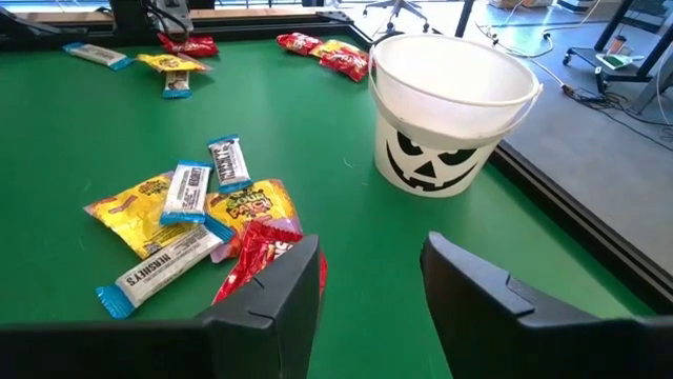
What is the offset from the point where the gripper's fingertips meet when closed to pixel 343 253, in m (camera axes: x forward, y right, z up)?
(0.175, -0.011, -0.033)

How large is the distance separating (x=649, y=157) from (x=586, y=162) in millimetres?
468

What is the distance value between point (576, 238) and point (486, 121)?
15.5 centimetres

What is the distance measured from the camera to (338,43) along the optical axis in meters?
0.588

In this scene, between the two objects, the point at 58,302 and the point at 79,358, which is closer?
the point at 79,358

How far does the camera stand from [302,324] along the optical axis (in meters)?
0.077

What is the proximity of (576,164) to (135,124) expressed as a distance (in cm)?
216.4

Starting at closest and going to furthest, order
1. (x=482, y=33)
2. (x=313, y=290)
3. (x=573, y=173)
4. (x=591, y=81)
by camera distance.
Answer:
(x=313, y=290)
(x=573, y=173)
(x=591, y=81)
(x=482, y=33)

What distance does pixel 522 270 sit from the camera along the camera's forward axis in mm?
290

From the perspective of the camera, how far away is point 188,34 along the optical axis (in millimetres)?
554

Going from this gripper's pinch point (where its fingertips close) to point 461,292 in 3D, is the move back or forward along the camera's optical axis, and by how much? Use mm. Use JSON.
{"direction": "back", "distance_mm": 32}

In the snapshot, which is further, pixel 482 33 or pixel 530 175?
pixel 482 33

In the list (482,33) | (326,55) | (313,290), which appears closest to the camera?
(313,290)

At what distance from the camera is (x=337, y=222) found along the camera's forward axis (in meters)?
0.308

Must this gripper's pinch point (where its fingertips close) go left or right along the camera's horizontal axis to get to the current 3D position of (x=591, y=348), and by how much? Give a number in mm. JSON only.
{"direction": "right", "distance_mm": 21}

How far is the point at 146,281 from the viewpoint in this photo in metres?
0.236

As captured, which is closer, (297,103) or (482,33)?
(297,103)

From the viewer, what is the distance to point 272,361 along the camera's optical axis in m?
0.056

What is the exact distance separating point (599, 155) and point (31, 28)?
8.062ft

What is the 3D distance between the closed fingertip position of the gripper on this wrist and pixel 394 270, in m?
0.176

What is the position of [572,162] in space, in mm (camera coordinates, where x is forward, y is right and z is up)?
(1908, 1282, 162)

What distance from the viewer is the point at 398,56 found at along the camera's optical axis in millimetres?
335

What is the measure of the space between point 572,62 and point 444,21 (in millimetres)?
1203

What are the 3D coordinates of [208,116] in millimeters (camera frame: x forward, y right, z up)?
(411, -163, 90)

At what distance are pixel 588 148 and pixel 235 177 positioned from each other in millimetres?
2333

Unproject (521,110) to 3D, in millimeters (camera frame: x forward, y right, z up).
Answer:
(274, 142, 65)

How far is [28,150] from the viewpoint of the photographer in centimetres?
33.6
